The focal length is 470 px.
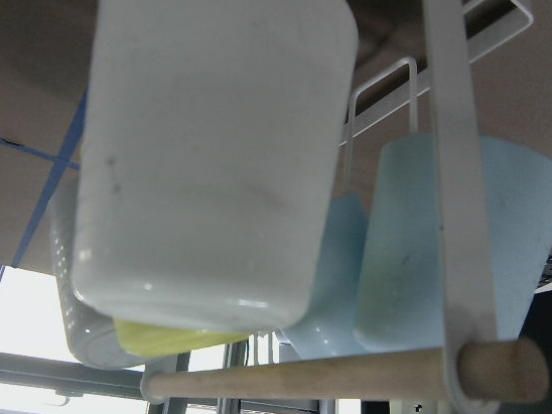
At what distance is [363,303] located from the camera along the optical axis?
0.641ft

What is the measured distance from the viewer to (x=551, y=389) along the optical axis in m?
0.441

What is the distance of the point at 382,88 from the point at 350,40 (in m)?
0.148

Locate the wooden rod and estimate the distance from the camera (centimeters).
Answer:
(329, 370), 15.1 centimeters

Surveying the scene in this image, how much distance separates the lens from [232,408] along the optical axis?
0.787 meters

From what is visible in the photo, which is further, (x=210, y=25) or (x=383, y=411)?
(x=383, y=411)

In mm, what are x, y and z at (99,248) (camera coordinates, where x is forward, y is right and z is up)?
(111, -42, -10)

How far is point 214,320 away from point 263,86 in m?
0.062

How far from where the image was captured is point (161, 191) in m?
0.110

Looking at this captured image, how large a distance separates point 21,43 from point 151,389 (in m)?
0.216

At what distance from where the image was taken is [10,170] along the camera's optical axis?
1.351 ft

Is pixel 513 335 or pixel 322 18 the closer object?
pixel 322 18

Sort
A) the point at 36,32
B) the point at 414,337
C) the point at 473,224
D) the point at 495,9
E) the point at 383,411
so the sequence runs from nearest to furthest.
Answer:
the point at 473,224
the point at 414,337
the point at 495,9
the point at 36,32
the point at 383,411

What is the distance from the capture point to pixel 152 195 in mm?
111

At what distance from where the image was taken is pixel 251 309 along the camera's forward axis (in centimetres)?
11.7

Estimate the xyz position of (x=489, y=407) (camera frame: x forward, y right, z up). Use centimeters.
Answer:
(11.1, 5.1, -4.8)

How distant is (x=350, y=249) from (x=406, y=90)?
0.108 m

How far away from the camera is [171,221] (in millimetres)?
110
